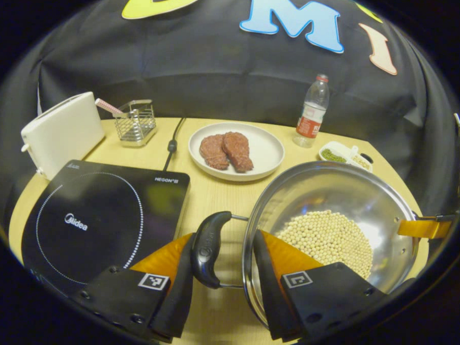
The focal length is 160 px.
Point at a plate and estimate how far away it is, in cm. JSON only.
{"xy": [266, 147], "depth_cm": 39.3}
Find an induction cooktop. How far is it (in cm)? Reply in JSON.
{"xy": [106, 213], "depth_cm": 16.5}
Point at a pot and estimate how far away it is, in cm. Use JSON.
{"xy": [323, 185], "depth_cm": 22.1}
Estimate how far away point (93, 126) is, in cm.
33.6
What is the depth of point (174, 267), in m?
0.086
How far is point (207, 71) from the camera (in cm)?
42.2
